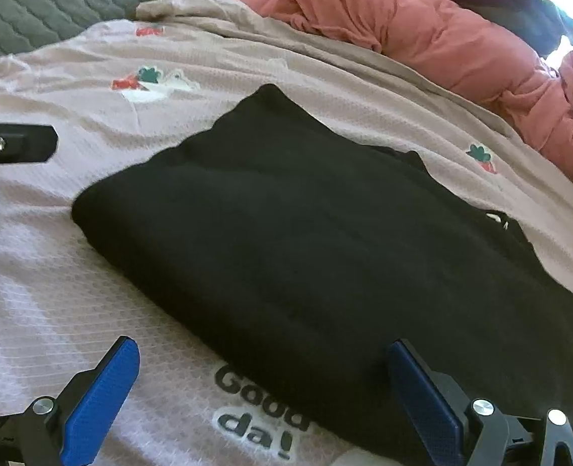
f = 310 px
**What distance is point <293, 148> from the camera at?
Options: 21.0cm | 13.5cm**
21.0cm

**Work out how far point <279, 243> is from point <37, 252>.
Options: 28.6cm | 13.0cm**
13.0cm

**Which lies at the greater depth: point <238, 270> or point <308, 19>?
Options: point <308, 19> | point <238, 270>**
point <308, 19>

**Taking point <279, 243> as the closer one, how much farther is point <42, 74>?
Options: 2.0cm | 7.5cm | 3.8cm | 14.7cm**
14.7cm

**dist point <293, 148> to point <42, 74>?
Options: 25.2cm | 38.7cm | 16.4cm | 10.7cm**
38.7cm

